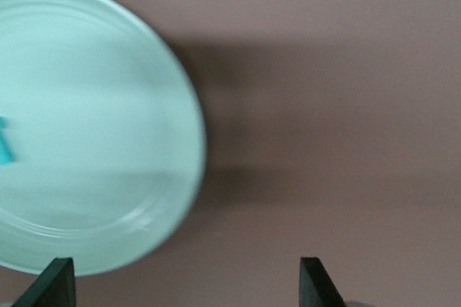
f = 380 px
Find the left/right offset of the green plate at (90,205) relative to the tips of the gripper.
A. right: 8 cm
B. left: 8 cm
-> B. left: 8 cm
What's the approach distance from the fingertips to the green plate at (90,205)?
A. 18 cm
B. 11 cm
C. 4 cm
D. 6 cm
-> B. 11 cm
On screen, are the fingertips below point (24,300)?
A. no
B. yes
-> A. no
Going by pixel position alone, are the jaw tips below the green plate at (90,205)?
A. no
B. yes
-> B. yes
